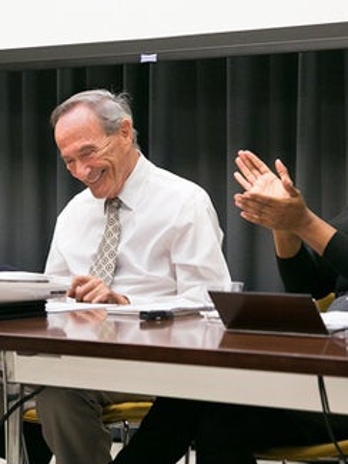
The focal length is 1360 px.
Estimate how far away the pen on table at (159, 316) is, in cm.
219.3
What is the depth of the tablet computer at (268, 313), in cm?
194.4
